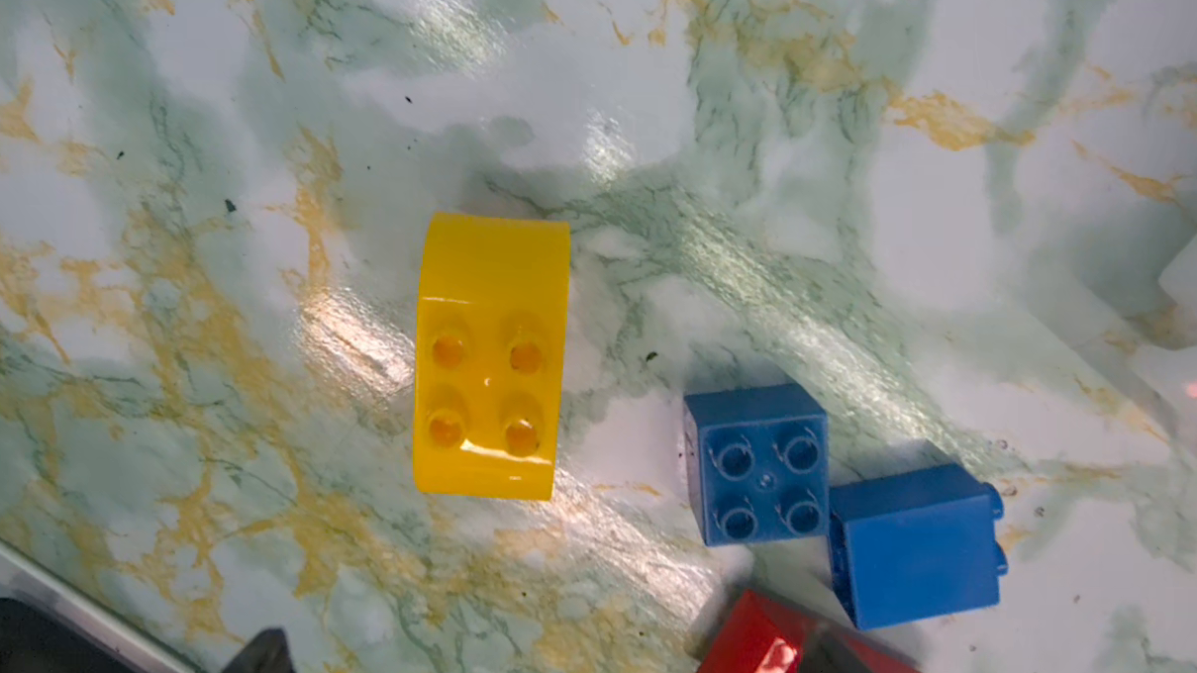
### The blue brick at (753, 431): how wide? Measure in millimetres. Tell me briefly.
About 33mm, judging by the image.

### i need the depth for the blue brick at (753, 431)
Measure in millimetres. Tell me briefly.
166mm, roughly.

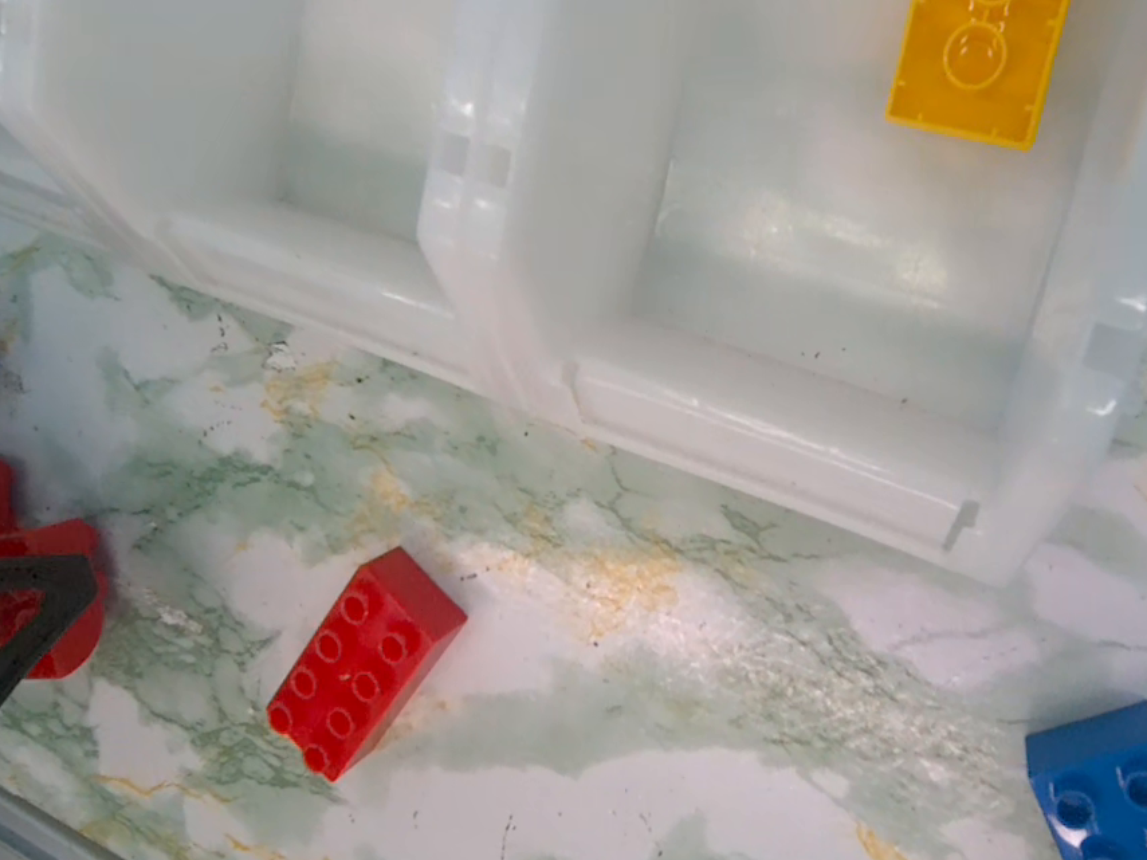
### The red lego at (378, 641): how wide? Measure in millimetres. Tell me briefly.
About 33mm, judging by the image.

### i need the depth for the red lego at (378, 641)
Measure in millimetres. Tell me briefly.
264mm, roughly.

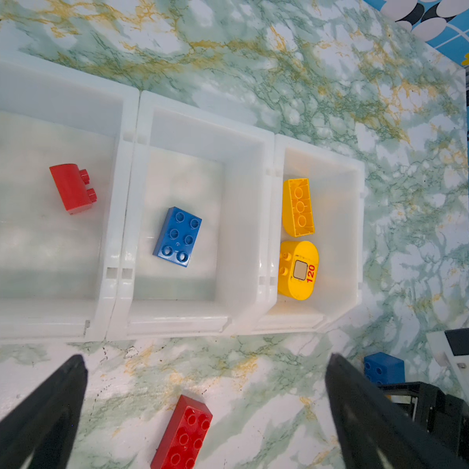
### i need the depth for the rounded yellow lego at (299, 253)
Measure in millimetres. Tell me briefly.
296mm, roughly.

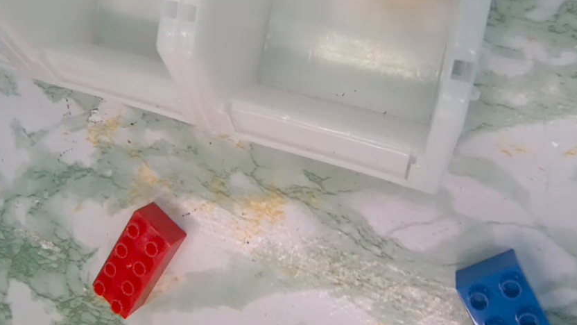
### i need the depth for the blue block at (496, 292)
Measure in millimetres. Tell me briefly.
225mm, roughly.

